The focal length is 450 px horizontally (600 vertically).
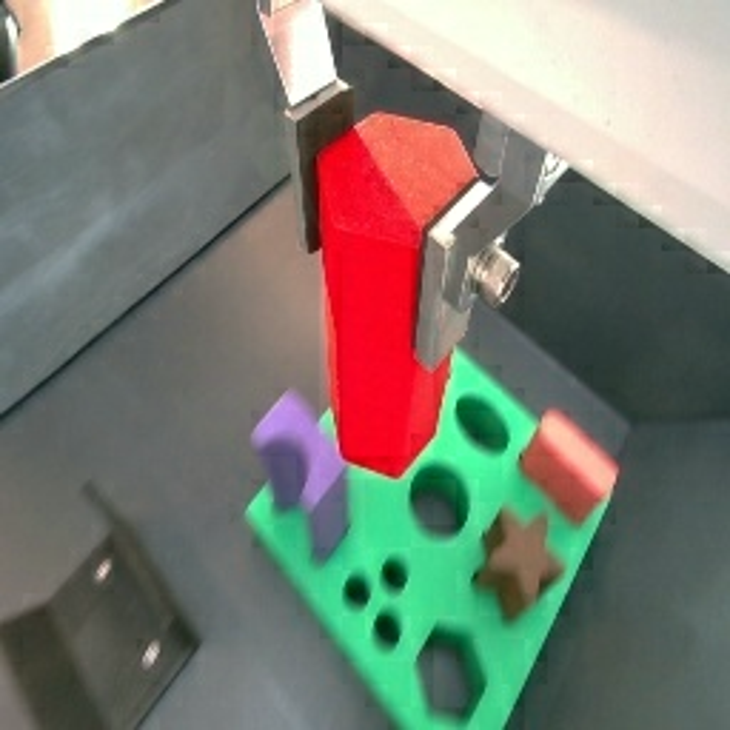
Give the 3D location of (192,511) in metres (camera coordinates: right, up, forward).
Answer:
(-0.160, -0.107, 0.431)

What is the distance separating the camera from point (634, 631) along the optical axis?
333mm

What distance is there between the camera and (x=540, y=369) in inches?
19.85

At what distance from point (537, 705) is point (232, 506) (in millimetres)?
293

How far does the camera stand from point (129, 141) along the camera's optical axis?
529 mm

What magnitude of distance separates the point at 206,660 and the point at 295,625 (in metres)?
0.077

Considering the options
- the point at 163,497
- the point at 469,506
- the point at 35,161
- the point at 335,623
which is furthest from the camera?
the point at 35,161

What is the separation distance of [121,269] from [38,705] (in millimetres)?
341

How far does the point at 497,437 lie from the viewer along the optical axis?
438 millimetres

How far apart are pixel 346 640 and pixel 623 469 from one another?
0.997 feet

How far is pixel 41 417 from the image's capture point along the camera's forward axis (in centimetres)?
47.2

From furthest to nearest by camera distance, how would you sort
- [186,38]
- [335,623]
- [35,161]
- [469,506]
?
[186,38] → [35,161] → [469,506] → [335,623]

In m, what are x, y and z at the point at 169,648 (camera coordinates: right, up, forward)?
(-0.158, -0.181, 0.374)

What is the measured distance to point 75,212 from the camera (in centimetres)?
50.1

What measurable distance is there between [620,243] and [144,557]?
481mm

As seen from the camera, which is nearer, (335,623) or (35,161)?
(335,623)

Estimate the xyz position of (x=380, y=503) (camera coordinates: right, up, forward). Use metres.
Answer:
(0.021, -0.090, 0.385)

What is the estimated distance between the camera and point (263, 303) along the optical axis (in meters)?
0.542

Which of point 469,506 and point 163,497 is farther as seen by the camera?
point 163,497

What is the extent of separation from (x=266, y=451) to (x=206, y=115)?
0.416 m

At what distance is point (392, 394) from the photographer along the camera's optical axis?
6.39 inches

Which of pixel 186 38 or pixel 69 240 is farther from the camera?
pixel 186 38

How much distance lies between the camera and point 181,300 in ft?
1.776
